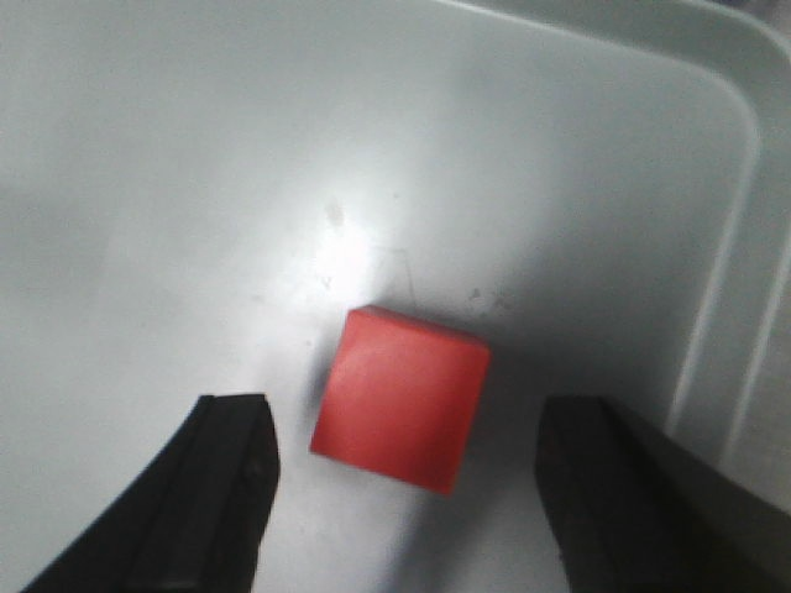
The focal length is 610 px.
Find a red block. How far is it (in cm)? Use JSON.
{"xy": [399, 404], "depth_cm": 14.3}
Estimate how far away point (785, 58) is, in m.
0.155
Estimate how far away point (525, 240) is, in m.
0.176
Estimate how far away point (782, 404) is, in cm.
17.2
